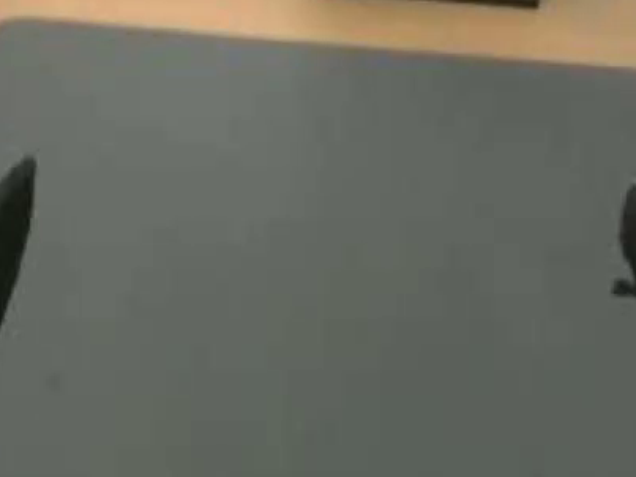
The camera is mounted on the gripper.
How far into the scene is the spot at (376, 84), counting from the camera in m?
approximately 0.492 m

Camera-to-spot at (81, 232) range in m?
approximately 0.317 m

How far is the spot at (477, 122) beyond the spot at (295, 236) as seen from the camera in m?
approximately 0.123 m

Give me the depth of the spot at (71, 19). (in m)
approximately 0.545 m

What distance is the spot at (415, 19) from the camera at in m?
approximately 0.618 m

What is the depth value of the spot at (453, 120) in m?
approximately 0.459 m

